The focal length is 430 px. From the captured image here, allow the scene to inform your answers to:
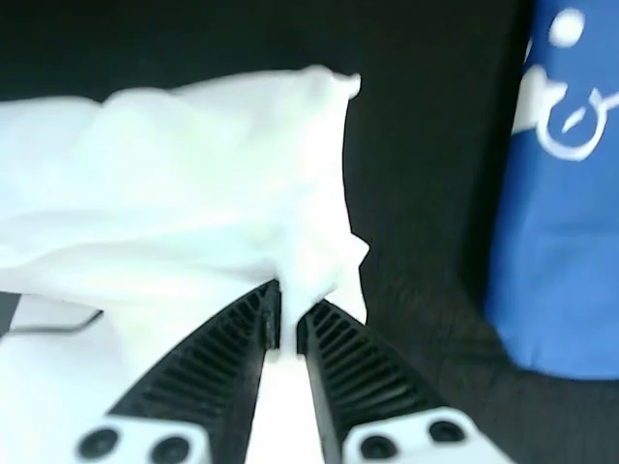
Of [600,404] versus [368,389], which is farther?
[600,404]

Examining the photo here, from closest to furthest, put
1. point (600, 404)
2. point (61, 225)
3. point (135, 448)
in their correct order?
point (135, 448)
point (61, 225)
point (600, 404)

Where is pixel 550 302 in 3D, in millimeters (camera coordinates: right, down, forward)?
(93, 29, 180)

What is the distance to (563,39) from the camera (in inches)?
6.61

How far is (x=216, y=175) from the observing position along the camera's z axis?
158mm

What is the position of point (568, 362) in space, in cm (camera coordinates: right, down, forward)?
(10.2, 5.5, 18.3)

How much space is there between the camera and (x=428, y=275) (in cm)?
20.4

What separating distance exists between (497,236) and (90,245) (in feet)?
0.521

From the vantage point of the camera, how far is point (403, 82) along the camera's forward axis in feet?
0.618

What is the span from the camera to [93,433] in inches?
2.89

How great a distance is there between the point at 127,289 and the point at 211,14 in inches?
4.63

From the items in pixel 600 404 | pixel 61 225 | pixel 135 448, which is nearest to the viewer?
pixel 135 448

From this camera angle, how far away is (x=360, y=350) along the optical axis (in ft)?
0.343

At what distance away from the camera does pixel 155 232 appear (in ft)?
0.511

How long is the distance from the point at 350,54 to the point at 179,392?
0.151 m

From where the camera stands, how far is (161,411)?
8.3 centimetres

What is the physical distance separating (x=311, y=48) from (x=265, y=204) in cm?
7.6

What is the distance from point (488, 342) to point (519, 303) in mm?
37

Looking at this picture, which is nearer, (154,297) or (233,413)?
(233,413)

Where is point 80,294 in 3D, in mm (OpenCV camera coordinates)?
(-89, 23, 160)

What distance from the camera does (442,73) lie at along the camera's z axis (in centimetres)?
18.8

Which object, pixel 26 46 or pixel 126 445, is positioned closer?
pixel 126 445

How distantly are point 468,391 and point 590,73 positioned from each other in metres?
0.150
